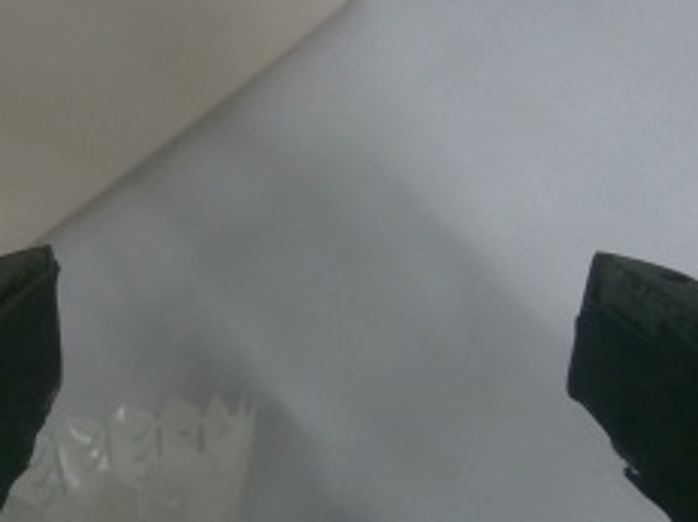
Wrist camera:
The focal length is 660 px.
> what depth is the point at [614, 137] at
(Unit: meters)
0.209 m.
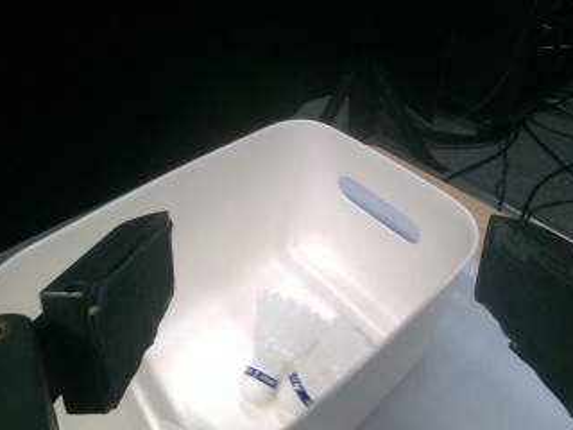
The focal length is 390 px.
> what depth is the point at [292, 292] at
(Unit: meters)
0.375 m.
